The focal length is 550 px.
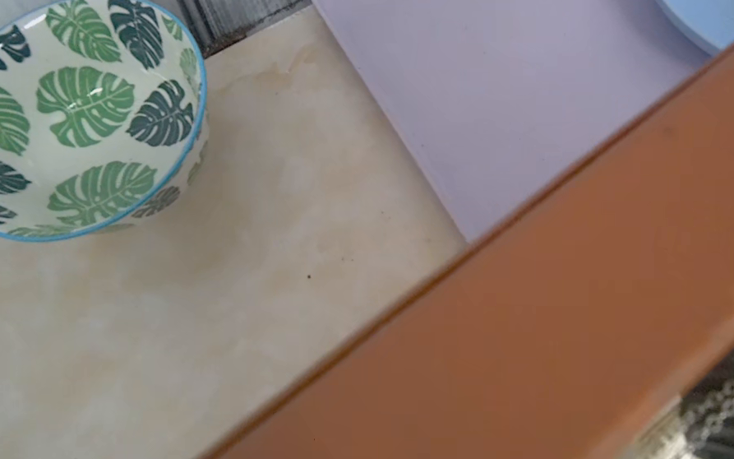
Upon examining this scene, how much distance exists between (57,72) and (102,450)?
0.180 meters

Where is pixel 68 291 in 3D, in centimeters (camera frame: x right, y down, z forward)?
(-14.3, 2.9, 32.5)

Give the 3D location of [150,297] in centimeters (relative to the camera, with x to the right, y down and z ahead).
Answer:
(-10.2, 3.2, 31.4)

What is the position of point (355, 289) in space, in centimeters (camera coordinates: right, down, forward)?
(-0.2, 2.9, 29.1)

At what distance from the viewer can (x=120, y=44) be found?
0.336m

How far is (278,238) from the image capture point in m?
0.310

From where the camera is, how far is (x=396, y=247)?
0.963ft

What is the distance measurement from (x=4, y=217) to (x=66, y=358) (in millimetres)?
68

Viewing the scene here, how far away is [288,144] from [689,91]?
0.903 ft

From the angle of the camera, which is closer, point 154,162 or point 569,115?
point 569,115

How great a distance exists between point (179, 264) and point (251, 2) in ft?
0.510

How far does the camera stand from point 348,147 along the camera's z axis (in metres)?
0.320

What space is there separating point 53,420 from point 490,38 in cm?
28.9

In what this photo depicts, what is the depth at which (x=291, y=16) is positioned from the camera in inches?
14.13

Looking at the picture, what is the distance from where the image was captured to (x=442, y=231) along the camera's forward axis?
290 mm

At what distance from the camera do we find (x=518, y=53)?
0.316m

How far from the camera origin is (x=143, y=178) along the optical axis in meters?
0.331

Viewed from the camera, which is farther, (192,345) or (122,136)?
(122,136)

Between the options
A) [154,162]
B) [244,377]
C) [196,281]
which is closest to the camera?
[244,377]

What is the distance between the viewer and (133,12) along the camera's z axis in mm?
324

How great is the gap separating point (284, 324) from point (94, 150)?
0.465 ft

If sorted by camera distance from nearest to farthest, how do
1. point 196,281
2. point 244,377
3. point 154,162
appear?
point 244,377
point 196,281
point 154,162
